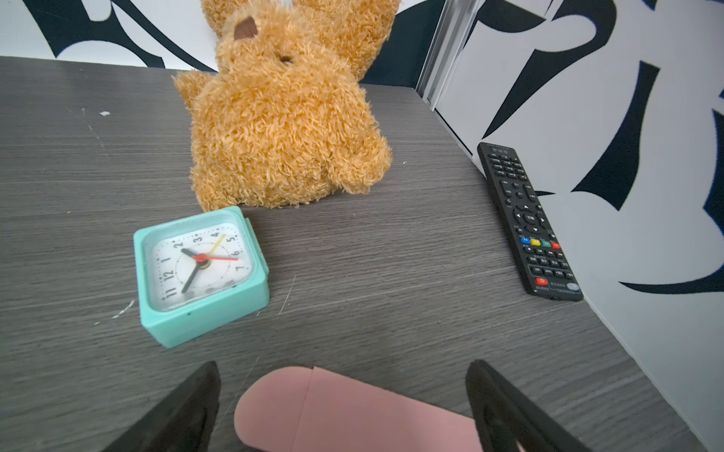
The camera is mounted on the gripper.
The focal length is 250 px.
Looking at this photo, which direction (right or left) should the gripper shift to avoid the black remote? Left.
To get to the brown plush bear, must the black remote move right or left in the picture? Left.
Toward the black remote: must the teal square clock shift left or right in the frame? Right.
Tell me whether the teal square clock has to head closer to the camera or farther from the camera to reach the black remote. Farther.
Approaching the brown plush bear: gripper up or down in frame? Up.
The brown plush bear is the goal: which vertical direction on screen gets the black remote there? Up.
